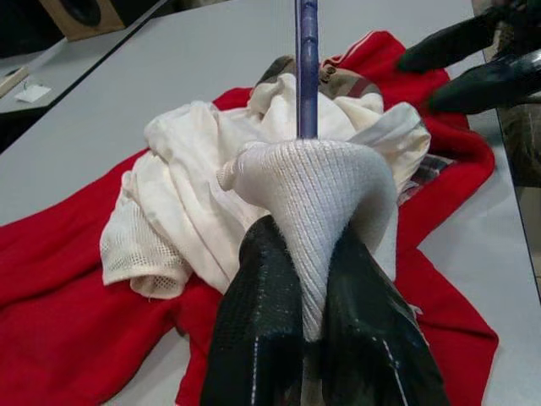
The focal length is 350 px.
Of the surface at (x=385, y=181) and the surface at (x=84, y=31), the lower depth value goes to the surface at (x=385, y=181).
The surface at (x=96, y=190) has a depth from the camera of 0.380m.
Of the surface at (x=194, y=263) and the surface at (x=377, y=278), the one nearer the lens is the surface at (x=377, y=278).
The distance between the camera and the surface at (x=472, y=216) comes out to 0.238m.
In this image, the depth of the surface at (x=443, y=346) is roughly 0.188m.
